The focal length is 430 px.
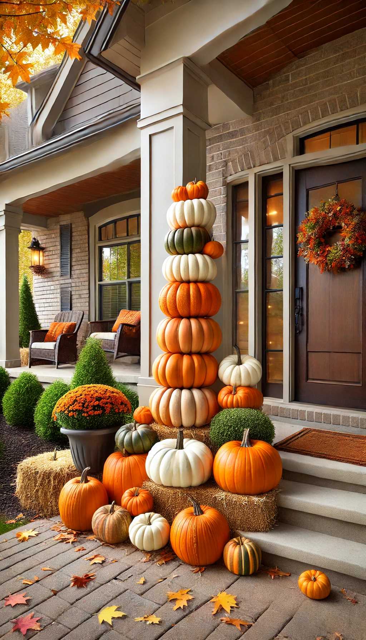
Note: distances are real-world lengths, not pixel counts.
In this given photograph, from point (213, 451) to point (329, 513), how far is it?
779mm

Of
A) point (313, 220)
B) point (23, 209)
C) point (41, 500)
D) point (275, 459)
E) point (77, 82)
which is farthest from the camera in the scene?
point (23, 209)

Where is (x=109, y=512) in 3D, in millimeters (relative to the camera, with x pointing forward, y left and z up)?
(2611, 447, -1173)

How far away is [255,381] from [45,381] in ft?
11.5

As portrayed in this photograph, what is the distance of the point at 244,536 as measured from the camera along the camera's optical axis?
2.37 metres

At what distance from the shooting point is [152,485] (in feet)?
8.86

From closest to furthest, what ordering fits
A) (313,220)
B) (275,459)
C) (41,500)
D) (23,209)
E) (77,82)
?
(275,459)
(41,500)
(313,220)
(77,82)
(23,209)

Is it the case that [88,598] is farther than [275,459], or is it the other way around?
[275,459]

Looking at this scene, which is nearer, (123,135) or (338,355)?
(338,355)

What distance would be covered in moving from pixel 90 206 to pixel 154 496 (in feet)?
19.2

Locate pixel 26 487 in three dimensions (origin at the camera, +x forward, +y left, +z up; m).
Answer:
(3.14, 1.14, -1.23)

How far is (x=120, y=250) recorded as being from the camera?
277 inches

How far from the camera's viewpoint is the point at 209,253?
296 cm

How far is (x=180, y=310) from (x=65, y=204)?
5.31 meters

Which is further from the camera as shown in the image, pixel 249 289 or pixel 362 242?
pixel 249 289

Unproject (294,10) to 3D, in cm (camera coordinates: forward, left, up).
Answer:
(329, -86, 238)

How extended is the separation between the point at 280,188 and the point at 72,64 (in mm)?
3930

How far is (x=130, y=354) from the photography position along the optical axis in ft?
18.5

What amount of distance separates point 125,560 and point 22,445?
254cm

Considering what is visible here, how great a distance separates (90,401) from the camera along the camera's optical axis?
3164 mm

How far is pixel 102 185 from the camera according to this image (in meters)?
6.59

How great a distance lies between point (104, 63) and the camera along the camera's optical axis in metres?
3.53

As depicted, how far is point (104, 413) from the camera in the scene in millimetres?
3170
